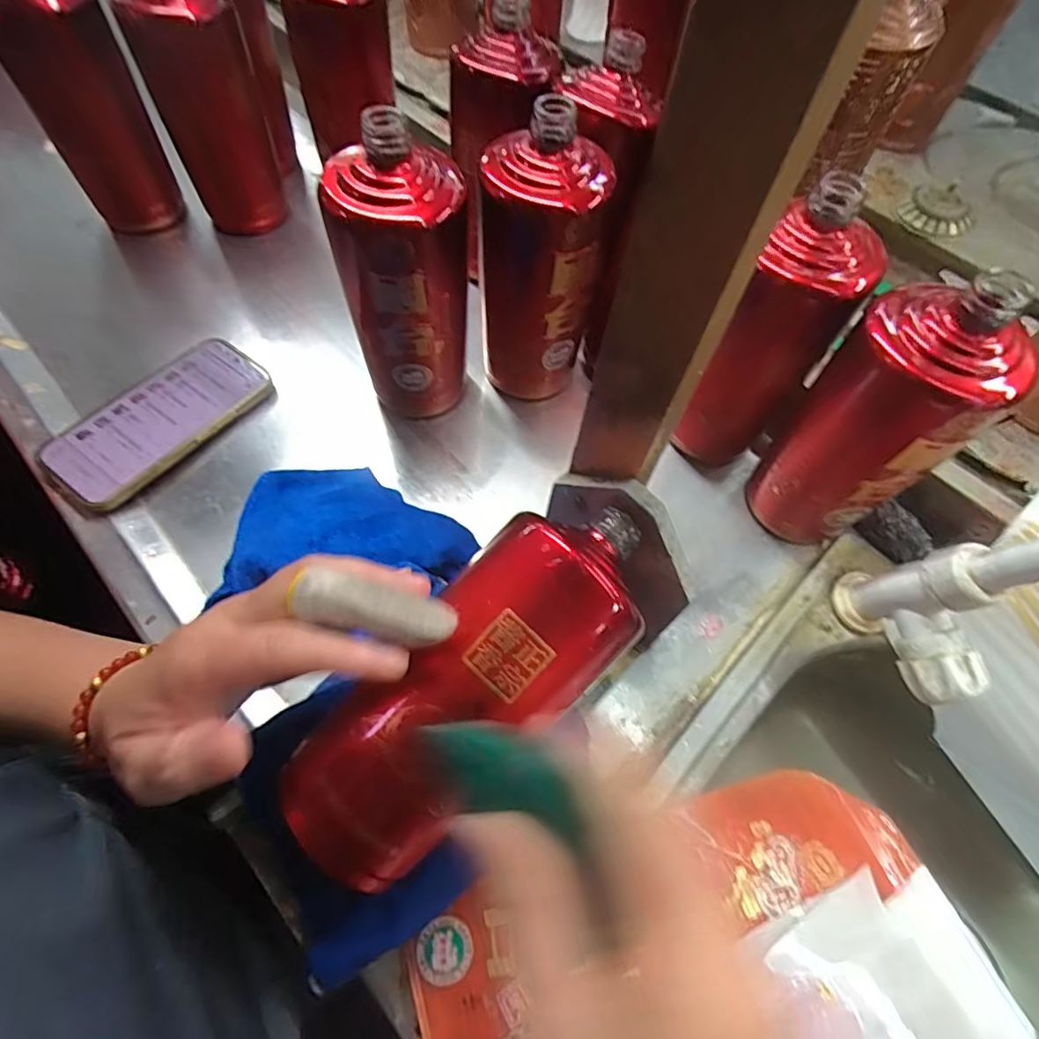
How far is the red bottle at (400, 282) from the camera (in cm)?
37.6
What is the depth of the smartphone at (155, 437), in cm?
40.7
